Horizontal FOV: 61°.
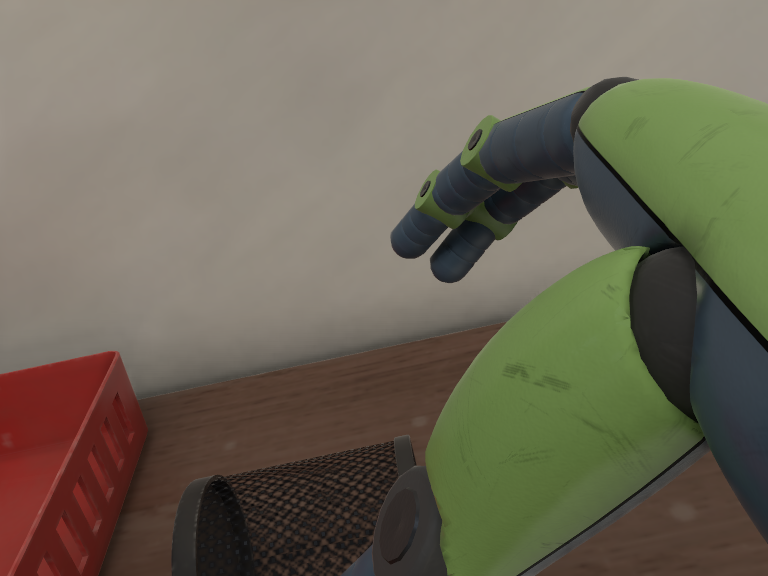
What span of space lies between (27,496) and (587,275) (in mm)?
427

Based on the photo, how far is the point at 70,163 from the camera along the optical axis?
0.412 meters

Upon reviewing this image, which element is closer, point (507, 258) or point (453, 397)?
point (453, 397)

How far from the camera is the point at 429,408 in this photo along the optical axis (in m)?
0.413

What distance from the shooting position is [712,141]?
8.4 cm

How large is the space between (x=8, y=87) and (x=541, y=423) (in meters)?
0.414

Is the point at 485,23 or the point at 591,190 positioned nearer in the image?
the point at 591,190

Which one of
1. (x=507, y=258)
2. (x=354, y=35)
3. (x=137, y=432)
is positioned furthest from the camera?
(x=507, y=258)

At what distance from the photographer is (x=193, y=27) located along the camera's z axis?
0.382m

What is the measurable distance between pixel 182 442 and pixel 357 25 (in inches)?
11.30

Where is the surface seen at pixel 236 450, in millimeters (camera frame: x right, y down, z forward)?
(-93, 103, 413)

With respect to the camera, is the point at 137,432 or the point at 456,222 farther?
the point at 137,432

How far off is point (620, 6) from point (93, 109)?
1.077 feet

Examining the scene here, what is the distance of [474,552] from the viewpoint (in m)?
0.095

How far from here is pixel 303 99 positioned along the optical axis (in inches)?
16.02

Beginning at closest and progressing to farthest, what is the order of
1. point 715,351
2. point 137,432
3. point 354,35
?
point 715,351, point 354,35, point 137,432

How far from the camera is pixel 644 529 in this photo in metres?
0.307

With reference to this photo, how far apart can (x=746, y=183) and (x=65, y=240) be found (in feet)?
1.449

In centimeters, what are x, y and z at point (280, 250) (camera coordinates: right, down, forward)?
(-7.2, -2.6, 45.3)

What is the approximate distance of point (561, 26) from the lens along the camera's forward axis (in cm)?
40.1

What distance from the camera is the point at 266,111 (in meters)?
0.408

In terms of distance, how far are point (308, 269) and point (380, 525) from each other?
355 millimetres

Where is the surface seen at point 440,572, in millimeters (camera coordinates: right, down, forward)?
(9, 44, 100)
